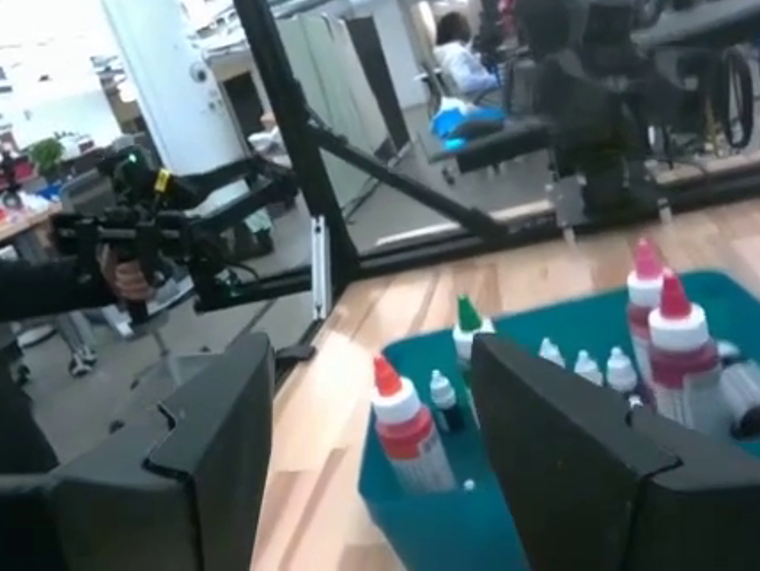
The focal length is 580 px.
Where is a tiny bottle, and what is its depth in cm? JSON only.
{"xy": [445, 401], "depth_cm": 43.0}
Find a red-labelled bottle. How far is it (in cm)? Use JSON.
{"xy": [690, 401], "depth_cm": 31.2}
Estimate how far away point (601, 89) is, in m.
0.533
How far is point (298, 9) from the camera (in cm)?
472.9
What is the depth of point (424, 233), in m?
0.935
